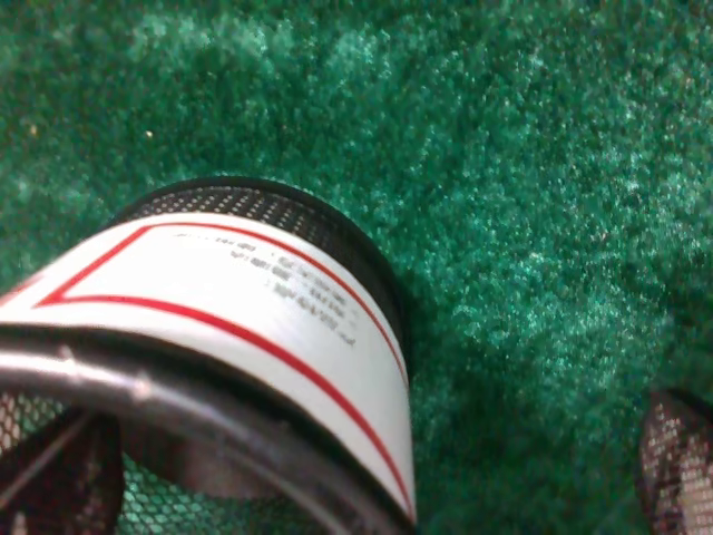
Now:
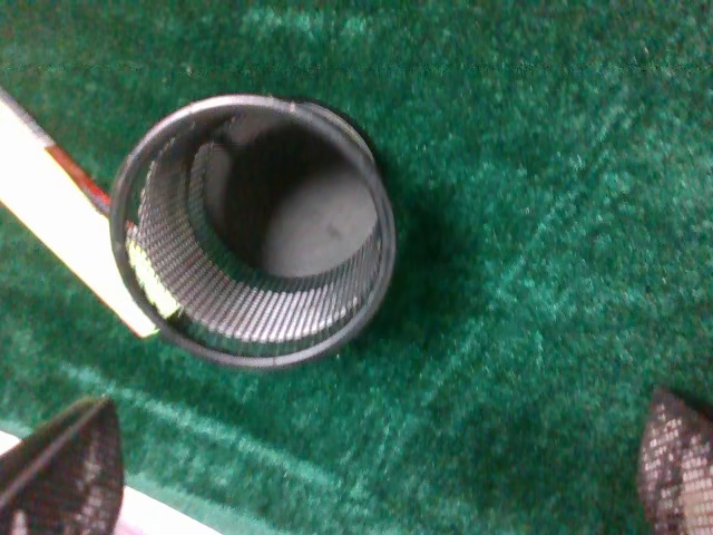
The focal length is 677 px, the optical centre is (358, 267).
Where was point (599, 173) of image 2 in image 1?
out of view
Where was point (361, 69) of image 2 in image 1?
[366, 131]
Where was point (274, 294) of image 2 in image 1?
out of view
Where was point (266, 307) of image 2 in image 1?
out of view
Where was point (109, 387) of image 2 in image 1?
out of view
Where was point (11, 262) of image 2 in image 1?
out of view
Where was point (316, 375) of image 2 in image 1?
out of view
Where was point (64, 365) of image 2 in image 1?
out of view
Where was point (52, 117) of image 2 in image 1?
out of view
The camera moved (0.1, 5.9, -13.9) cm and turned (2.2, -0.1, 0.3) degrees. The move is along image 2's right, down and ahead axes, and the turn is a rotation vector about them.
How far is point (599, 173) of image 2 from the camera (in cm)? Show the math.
Same point in image 1: out of view, so can't triangulate
Estimated depth ≈ 29.8 cm
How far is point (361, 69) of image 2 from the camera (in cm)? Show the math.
Same point in image 1: (366, 131)
Lens distortion: small
With the camera's turn undone = (366, 131) rotated by (-2.2, 0.1, -0.3) degrees = (366, 158)
Disparity in y = 158 - 69 = 89 px
Pixels from centre = 158 - 267 = -109 px
Depth = (focal length · move down - pixels from centre · move ahead) / disparity = (677 · 5.9 - (-109) · (-13.9)) / 89 = (3994.3 - 1515.1) / 89 = 2479.2 / 89 = 27.9 cm
